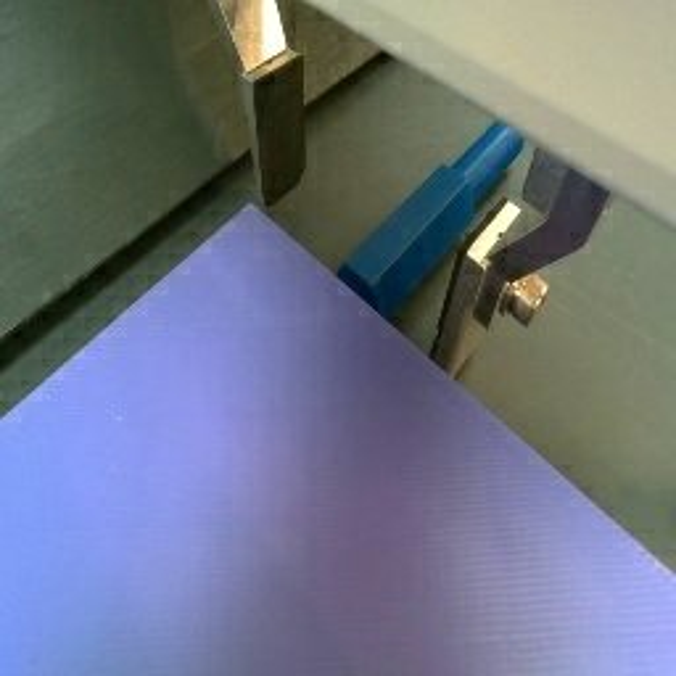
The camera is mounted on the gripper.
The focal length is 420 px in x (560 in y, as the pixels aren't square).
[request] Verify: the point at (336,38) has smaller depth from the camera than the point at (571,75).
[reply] Nope.
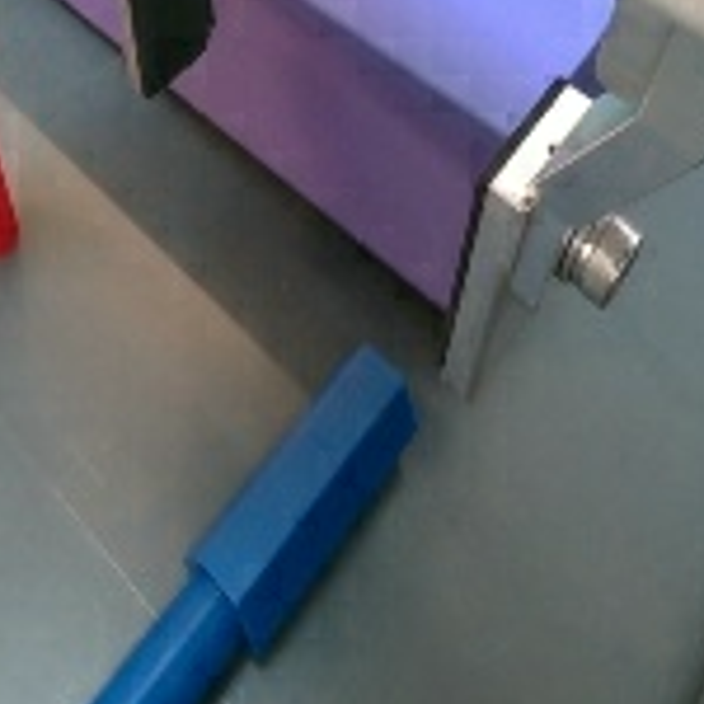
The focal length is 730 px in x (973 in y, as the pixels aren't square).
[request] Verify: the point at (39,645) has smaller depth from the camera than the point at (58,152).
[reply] Yep.
